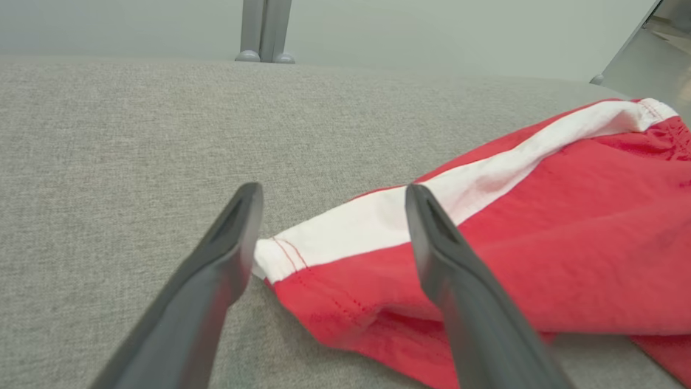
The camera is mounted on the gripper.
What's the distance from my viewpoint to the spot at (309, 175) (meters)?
0.214m
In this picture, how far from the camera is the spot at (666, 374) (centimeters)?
18.7cm
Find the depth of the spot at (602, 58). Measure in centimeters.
99.5cm
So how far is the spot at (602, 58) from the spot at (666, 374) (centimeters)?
107.9cm
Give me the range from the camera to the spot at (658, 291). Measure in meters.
0.150m
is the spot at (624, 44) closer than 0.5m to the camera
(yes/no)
no
